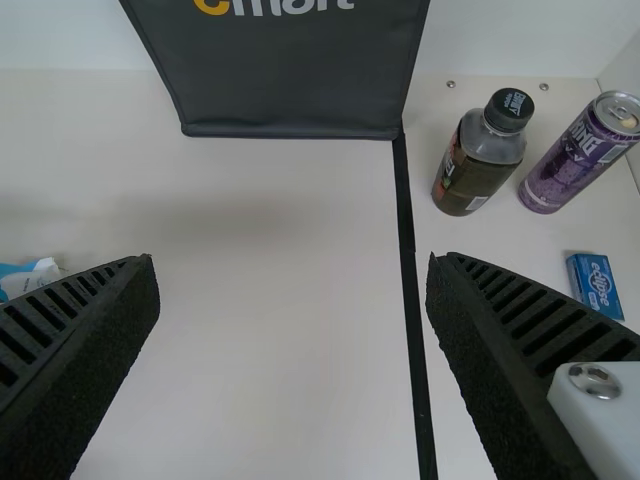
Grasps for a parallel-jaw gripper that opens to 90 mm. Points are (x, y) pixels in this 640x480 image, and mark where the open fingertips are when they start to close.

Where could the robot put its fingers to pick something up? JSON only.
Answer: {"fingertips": [[465, 107], [528, 150]]}

